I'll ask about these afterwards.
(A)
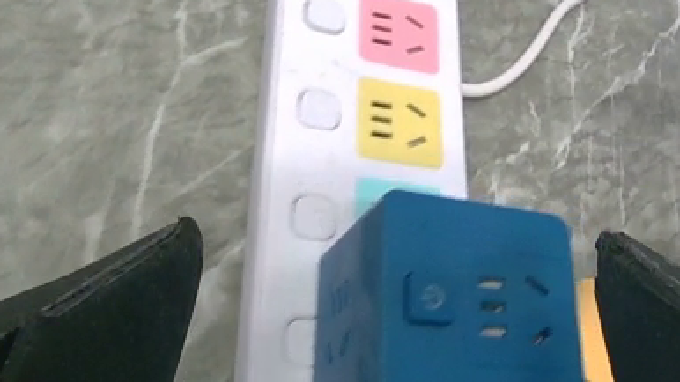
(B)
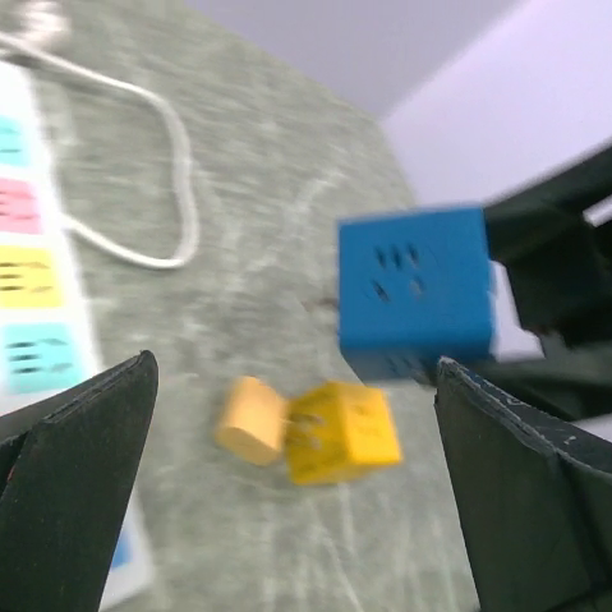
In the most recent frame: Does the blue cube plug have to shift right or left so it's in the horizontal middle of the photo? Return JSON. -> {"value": "left"}
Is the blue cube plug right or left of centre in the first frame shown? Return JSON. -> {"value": "right"}
